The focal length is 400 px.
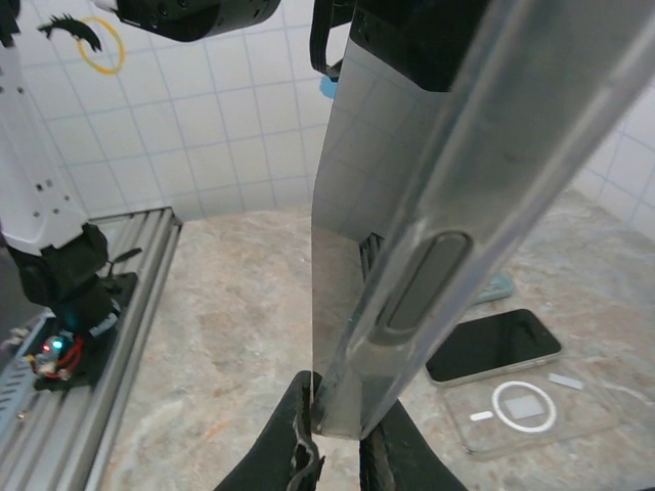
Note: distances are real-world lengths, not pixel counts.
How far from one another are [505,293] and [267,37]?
21.01 inches

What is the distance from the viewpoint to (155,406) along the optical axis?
412 millimetres

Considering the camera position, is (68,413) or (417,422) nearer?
(417,422)

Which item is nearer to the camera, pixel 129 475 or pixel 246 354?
pixel 129 475

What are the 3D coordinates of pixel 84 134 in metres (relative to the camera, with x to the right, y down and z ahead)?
(-0.427, -0.193, 0.686)

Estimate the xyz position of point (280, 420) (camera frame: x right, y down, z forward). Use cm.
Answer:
(-0.9, 3.0, 6.9)

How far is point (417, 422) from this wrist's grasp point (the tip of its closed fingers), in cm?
31.6

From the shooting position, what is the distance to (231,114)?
707 millimetres

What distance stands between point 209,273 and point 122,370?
18.0cm

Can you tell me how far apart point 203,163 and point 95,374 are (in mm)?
427

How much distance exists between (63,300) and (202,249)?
9.07 inches

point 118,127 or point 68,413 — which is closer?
point 68,413

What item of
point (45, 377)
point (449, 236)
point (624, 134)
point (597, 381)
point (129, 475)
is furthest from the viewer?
point (624, 134)

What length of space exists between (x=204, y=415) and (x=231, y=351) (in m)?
0.08

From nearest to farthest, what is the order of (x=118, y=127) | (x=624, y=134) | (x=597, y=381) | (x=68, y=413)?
1. (x=597, y=381)
2. (x=68, y=413)
3. (x=624, y=134)
4. (x=118, y=127)

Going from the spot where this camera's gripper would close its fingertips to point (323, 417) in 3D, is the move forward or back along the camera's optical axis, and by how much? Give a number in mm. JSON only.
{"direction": "back", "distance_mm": 20}

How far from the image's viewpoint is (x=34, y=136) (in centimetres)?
36.8

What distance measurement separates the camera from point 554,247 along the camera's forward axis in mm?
576

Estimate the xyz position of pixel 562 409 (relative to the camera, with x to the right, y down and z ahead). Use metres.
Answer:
(0.215, 0.152, 0.369)

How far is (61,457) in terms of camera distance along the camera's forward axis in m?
0.38

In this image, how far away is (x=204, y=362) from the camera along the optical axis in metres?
0.46

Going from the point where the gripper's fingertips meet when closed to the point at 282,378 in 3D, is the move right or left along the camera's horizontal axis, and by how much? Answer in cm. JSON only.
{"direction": "left", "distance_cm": 5.4}

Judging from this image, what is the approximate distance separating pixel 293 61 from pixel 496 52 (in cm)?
71.2

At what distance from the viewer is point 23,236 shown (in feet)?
1.28

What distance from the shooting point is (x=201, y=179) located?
30.11 inches

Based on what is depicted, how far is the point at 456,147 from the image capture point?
0.04m

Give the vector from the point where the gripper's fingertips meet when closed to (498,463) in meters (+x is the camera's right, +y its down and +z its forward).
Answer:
(0.139, 0.149, 0.240)
